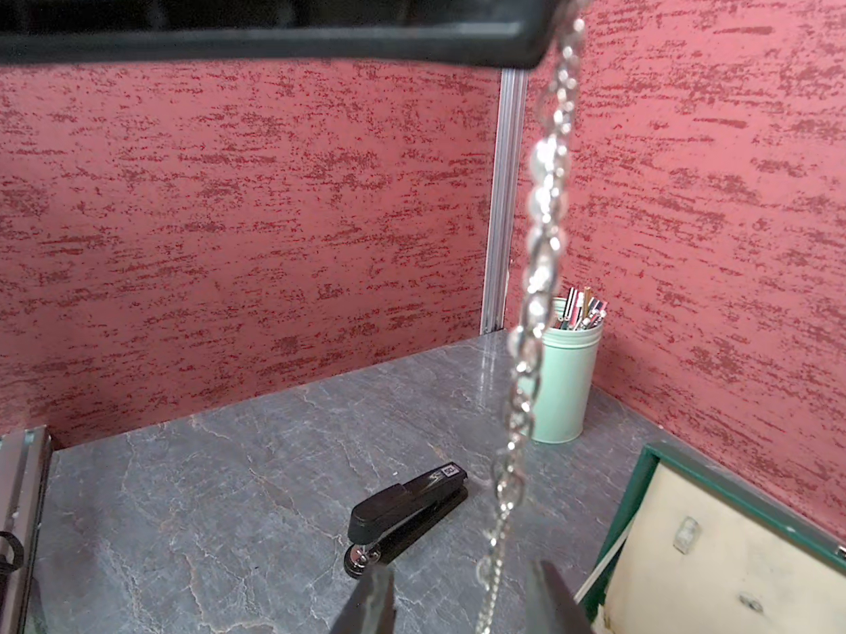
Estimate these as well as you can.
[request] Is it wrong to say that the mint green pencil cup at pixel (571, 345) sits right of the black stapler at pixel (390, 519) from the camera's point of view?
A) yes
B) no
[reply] B) no
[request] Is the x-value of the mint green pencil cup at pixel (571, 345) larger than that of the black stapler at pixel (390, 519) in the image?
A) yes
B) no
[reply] A) yes
